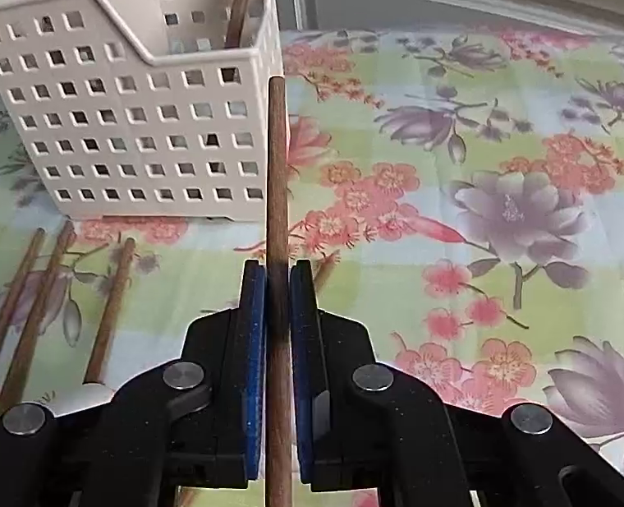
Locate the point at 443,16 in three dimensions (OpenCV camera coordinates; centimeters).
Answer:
(18.3, -31.0, 61.3)

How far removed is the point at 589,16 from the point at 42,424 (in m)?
0.65

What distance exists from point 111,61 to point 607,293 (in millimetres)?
269

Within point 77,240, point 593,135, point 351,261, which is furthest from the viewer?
point 593,135

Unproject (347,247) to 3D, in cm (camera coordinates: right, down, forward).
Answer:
(1.9, -0.3, 26.9)

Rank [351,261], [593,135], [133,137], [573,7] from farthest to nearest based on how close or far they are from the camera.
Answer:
1. [573,7]
2. [593,135]
3. [351,261]
4. [133,137]

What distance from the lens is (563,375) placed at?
206mm

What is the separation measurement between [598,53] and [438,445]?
0.45 m

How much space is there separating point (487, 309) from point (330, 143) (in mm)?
156

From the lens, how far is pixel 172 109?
22.9 cm

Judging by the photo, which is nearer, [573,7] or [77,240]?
[77,240]

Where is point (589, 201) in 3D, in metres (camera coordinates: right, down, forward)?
(0.167, -0.024, 0.272)

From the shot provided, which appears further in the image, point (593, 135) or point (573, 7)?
point (573, 7)

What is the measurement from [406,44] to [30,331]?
0.37 metres

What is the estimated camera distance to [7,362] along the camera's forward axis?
228 mm

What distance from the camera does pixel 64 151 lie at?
0.25 m

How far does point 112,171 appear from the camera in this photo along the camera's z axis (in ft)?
0.85

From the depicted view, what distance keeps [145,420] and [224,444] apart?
0.041ft

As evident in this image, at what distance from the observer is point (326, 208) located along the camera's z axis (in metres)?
0.29

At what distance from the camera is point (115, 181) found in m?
0.27

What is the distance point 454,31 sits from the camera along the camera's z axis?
42.7cm

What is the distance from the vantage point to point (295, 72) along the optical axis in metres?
0.40

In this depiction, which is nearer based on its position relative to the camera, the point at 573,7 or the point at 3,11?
the point at 3,11
